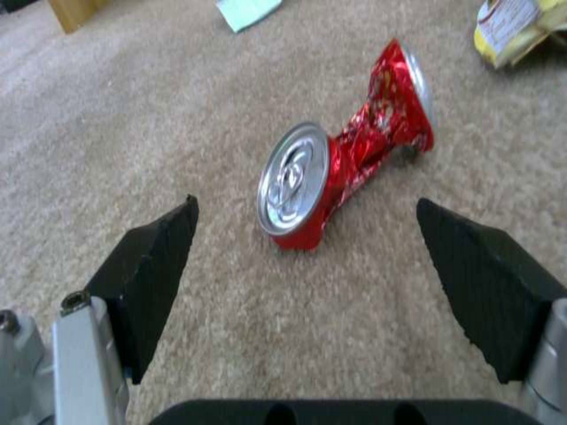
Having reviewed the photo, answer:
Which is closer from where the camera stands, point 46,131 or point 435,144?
point 435,144

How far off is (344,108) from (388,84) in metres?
0.07

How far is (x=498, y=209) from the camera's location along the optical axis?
0.16m

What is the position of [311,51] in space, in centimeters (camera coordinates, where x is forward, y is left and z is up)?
(31.5, -2.9, 13.4)

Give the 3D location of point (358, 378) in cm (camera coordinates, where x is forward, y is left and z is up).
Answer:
(12.5, -3.2, -5.4)

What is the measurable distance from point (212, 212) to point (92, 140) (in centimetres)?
20.6

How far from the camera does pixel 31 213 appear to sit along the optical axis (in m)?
0.26

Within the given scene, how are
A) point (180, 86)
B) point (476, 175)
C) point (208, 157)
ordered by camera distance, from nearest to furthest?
point (476, 175), point (208, 157), point (180, 86)

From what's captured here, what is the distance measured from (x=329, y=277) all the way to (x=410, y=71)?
0.10 metres

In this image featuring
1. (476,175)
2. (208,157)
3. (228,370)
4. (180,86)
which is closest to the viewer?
(228,370)

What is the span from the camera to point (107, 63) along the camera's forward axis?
46.8 centimetres

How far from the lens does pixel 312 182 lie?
0.505 ft

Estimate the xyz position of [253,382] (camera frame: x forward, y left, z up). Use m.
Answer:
(0.133, 0.015, -0.059)

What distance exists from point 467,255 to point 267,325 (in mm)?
93

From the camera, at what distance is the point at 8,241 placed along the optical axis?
241 millimetres

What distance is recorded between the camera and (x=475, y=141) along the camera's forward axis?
187 millimetres

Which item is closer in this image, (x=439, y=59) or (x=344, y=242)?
(x=344, y=242)

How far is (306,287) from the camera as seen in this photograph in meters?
0.15

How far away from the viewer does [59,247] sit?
8.70 inches

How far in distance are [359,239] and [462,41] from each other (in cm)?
20.0

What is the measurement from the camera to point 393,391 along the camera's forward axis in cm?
11.9

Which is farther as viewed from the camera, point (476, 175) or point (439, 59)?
point (439, 59)

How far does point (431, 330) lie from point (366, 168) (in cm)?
7.5
